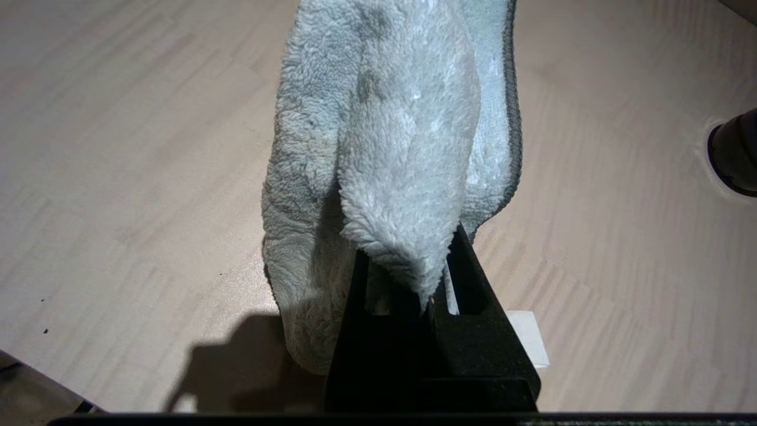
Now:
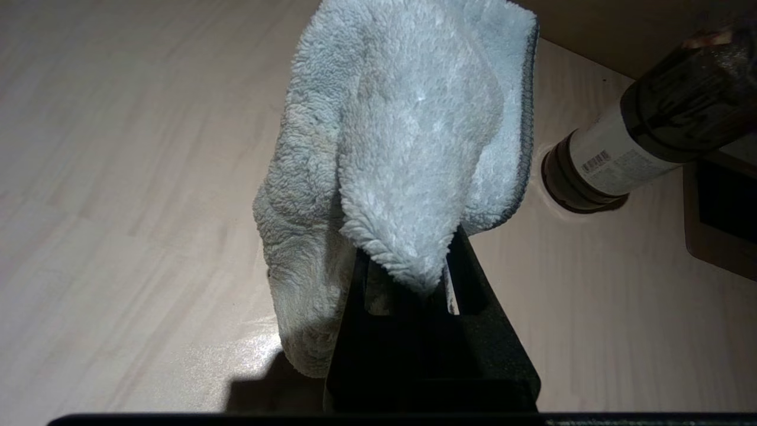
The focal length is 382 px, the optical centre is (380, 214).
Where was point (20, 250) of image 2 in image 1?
[212, 111]
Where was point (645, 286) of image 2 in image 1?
out of view
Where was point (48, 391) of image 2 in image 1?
[228, 240]
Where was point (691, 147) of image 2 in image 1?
out of view
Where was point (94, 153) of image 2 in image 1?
[277, 36]
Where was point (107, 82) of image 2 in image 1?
out of view
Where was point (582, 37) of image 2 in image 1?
out of view
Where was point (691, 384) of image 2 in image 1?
out of view
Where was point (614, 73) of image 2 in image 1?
out of view
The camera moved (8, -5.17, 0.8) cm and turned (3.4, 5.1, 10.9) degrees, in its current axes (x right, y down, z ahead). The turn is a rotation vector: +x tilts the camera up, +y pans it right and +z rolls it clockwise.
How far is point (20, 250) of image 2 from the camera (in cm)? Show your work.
Match in image 1: (212, 111)
Lens distortion: small
Corrected for the turn = (212, 111) rotated by (-3.4, -5.1, -10.9) degrees = (157, 168)
Disparity in x = 157 - 20 = 137 px
Pixels from centre = 157 - 380 = -223 px
Depth = (focal length * move right - pixels from centre * move ahead) / disparity = (382 * 8 - (-223) * 0.8) / 137 = (3056 - (-178.4)) / 137 = 3234.4 / 137 = 23.6 cm
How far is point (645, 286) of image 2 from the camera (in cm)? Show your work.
Match in image 1: out of view, so can't triangulate
Depth ~ 32.2 cm
